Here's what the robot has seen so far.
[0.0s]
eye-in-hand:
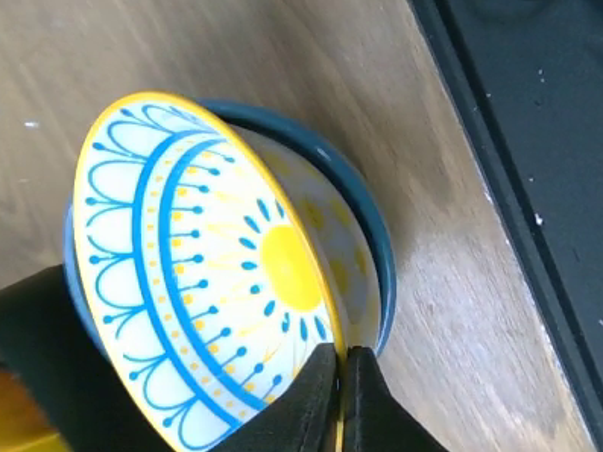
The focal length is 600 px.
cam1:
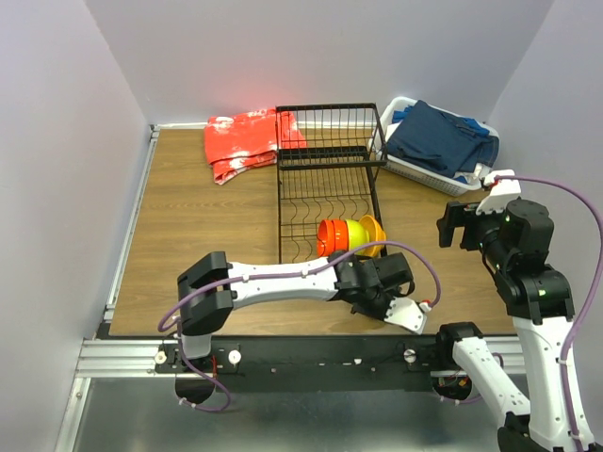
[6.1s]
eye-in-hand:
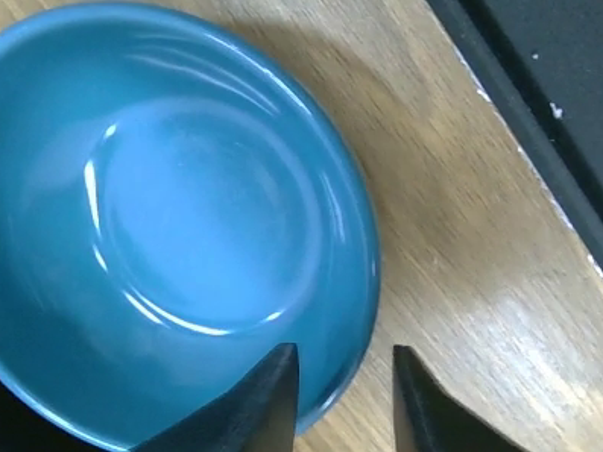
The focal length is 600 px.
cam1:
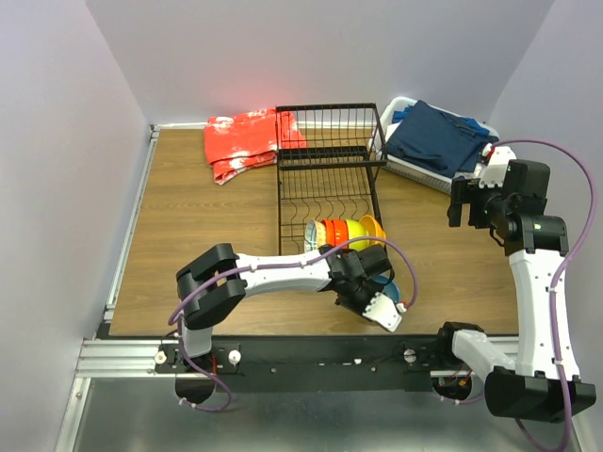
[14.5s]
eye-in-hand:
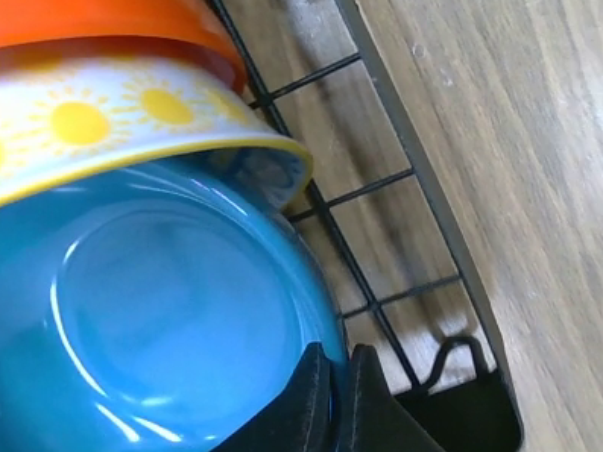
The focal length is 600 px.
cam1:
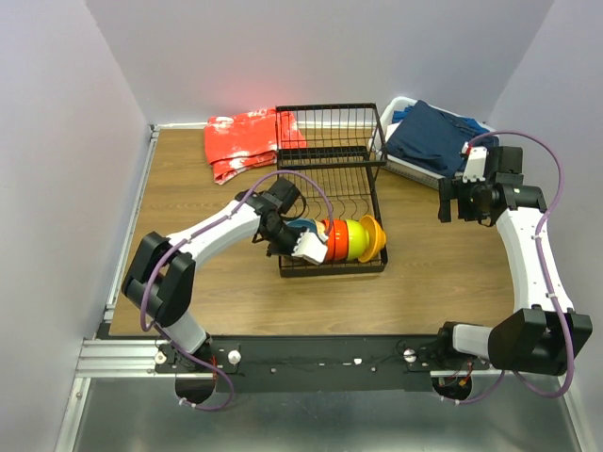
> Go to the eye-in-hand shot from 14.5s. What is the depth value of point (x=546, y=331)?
Roughly 20.3 cm from the viewpoint.
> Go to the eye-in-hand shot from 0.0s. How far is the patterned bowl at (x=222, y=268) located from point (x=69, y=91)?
That's roughly 9.9 cm.
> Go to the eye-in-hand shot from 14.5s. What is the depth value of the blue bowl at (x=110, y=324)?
Approximately 17.0 cm.
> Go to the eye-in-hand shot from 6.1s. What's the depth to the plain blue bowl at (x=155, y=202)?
I'd say 18.0 cm.
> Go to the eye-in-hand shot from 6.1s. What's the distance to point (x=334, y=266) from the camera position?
The depth is 16.0 cm.
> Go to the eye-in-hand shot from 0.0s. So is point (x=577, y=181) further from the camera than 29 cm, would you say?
No.
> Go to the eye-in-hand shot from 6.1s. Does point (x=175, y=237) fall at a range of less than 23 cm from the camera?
Yes.
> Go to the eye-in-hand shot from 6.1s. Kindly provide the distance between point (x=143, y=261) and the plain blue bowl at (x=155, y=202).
Best guess: 1.9 cm.
